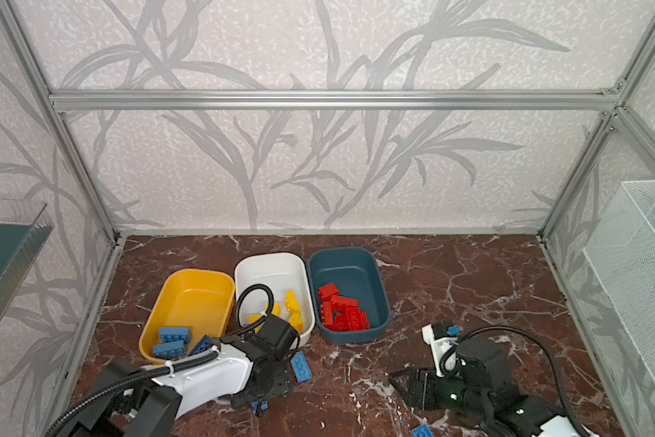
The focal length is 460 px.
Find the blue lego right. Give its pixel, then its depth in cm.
(422, 434), 86.7 cm
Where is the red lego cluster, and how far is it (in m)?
(340, 313), 1.038 m
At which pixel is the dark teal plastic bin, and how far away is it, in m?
(358, 271), 1.136 m
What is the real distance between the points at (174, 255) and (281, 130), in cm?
42.4
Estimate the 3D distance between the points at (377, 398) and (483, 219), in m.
0.613
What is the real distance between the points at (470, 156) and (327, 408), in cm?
67.8
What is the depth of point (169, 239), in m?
1.228
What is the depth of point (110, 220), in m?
1.218
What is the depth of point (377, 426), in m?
0.897
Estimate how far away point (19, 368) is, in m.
0.902
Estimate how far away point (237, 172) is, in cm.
113.0
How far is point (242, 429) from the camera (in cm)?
89.3
